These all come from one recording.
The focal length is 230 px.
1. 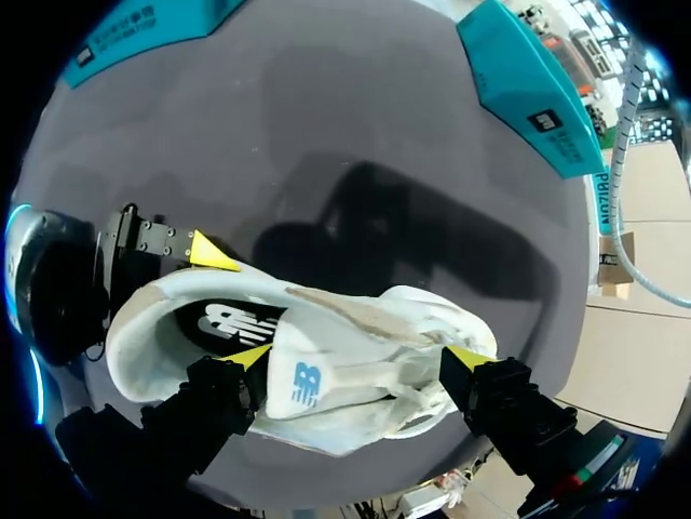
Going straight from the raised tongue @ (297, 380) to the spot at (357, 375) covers 33 millimeters.
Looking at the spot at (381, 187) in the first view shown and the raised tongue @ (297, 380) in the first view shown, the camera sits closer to the raised tongue @ (297, 380) in the first view shown.
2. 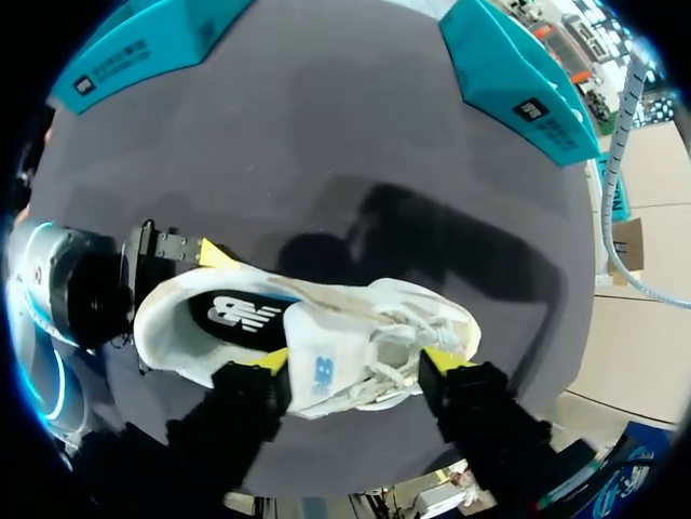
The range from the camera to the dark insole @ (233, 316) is 158 millimeters.
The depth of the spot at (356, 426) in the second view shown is 227 millimeters.
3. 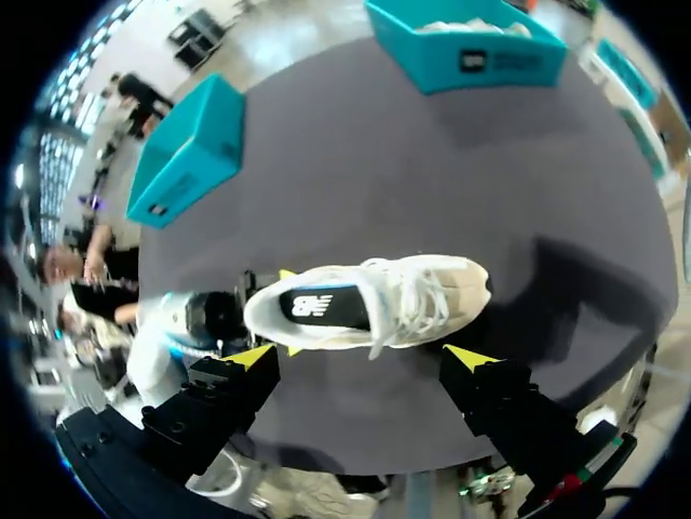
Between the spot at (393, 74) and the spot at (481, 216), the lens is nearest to the spot at (481, 216).
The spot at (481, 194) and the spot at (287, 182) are 321 millimeters apart.
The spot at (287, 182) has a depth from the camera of 372 millimeters.
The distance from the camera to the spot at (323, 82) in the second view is 210 millimeters.
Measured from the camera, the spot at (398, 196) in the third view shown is 319 millimeters away.
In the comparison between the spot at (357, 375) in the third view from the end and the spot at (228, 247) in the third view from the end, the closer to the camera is the spot at (357, 375) in the third view from the end.
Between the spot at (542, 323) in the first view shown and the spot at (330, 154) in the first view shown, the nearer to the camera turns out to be the spot at (330, 154) in the first view shown.
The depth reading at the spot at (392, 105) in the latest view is 338 millimeters.
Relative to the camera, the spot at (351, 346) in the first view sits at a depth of 107 millimeters.
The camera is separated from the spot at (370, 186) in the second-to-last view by 228 millimeters.
